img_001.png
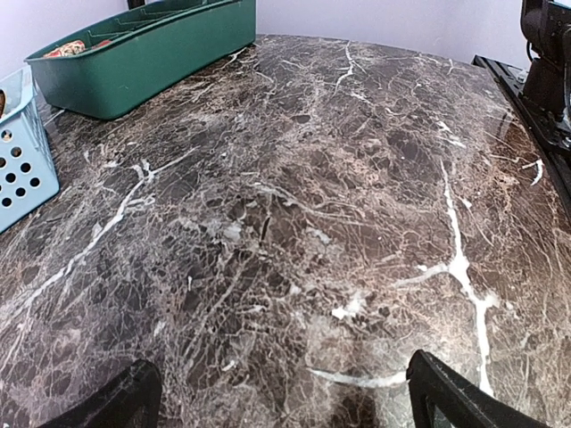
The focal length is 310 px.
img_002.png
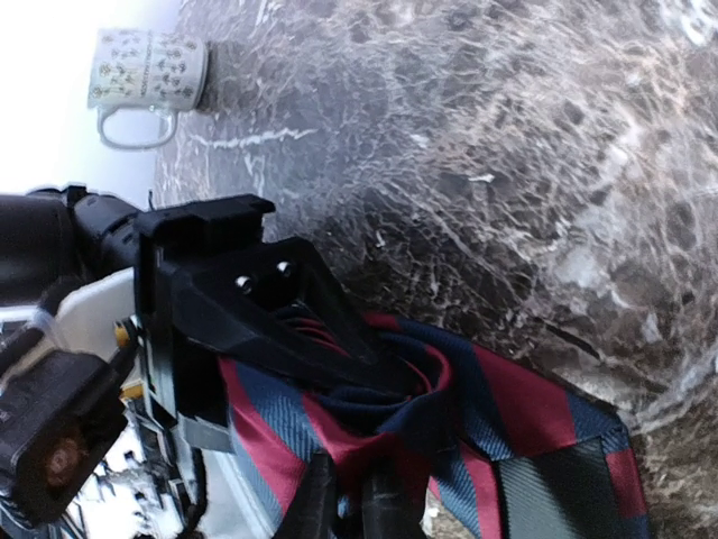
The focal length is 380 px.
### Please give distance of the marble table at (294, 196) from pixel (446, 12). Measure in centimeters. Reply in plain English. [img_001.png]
Around 50.7 cm.

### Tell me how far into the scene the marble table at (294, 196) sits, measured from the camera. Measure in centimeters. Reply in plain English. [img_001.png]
Roughly 19.5 cm.

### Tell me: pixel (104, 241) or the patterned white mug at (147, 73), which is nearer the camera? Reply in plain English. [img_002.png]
That's pixel (104, 241).

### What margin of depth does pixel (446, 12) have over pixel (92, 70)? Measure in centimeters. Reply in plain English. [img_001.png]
17.3 cm farther.

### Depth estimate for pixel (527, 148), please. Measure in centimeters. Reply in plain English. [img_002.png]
I'd say 9.4 cm.

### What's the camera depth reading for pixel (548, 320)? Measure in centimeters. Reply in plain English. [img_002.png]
Roughly 9.3 cm from the viewpoint.

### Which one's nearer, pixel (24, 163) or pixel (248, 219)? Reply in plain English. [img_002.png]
That's pixel (248, 219).

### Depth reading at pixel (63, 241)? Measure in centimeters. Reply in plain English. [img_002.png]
That's 14.4 cm.

